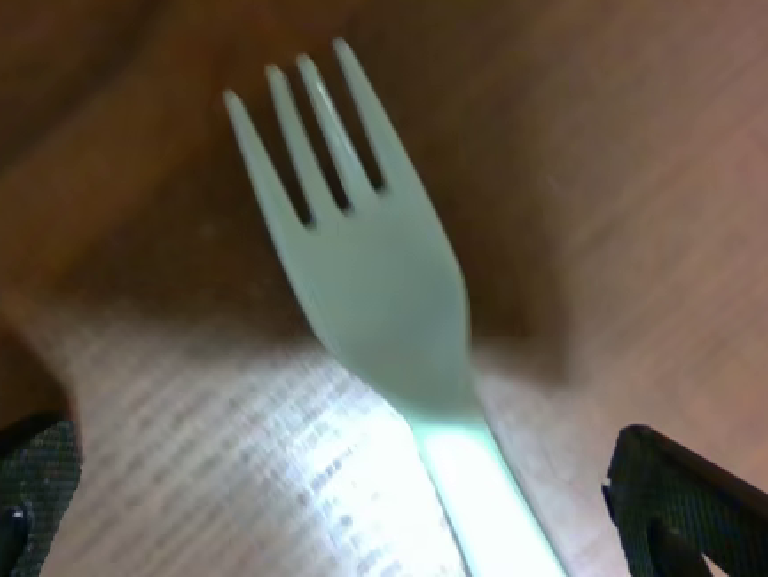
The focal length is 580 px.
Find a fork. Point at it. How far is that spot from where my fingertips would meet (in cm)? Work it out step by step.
Where the fingertips would meet: pixel (335, 466), depth ≈ 9.5 cm
Fork: pixel (368, 258), depth ≈ 9.3 cm
Forward = object depth - fingertip depth = 9.3 - 9.5 = -0.2 cm
Right of the fingertips ≈ 0.5 cm
Down from the fingertips ≈ -3.4 cm
Total distance = √(forward² + right² + down²) = √((-0.2)² + 0.5² + (-3.4)²) = 3.4 cm
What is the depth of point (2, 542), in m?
0.080
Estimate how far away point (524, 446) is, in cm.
11.0
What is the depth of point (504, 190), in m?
0.096
